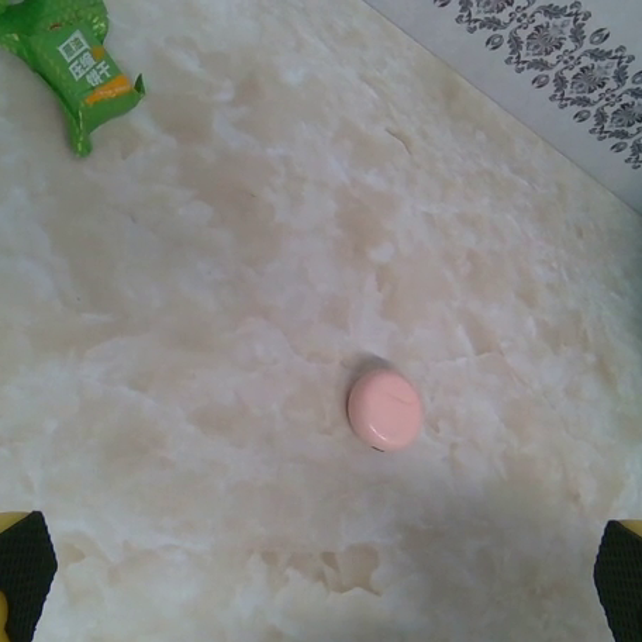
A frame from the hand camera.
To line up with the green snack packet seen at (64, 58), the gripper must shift left.
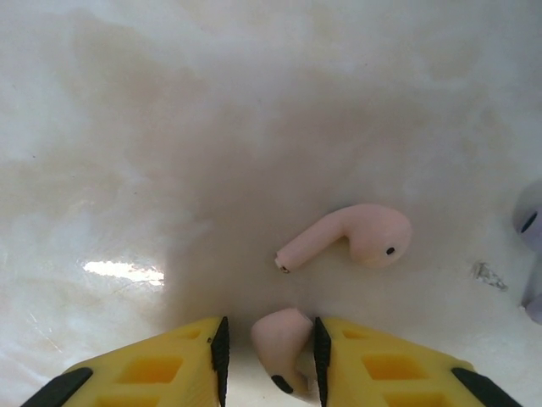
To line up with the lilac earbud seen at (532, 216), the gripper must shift right.
